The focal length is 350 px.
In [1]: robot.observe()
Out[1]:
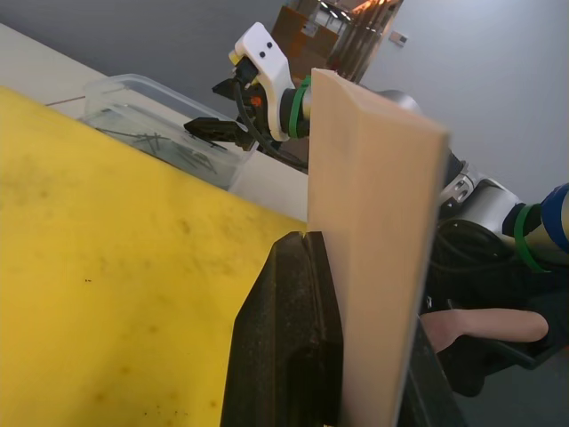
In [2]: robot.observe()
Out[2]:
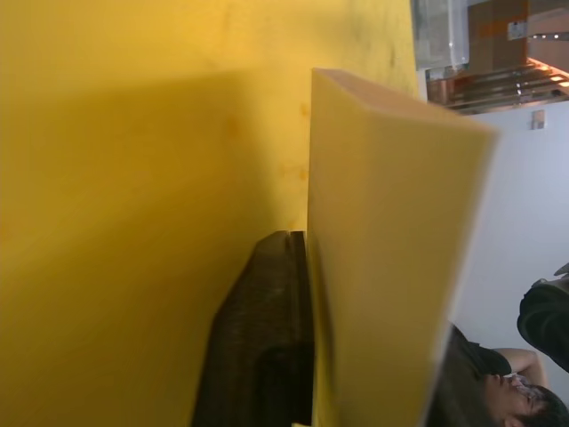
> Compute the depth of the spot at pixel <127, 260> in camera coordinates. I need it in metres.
around 0.061 metres
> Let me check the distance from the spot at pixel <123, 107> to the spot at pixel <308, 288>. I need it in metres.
around 0.046 metres
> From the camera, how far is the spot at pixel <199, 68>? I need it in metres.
around 0.075 metres
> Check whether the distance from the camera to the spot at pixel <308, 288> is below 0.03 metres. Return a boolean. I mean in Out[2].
false
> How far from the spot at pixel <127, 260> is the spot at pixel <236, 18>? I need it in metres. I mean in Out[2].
around 0.064 metres
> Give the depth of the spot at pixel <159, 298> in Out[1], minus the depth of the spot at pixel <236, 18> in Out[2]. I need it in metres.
0.135 metres
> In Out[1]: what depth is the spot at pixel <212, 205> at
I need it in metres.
around 0.328 metres
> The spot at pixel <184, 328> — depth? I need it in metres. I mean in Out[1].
around 0.213 metres
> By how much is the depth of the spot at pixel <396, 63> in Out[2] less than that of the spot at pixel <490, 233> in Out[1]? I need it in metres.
0.080 metres
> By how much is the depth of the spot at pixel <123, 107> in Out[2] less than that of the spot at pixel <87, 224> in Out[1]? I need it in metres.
0.181 metres
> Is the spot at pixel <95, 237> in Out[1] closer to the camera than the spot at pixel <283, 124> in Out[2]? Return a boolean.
false
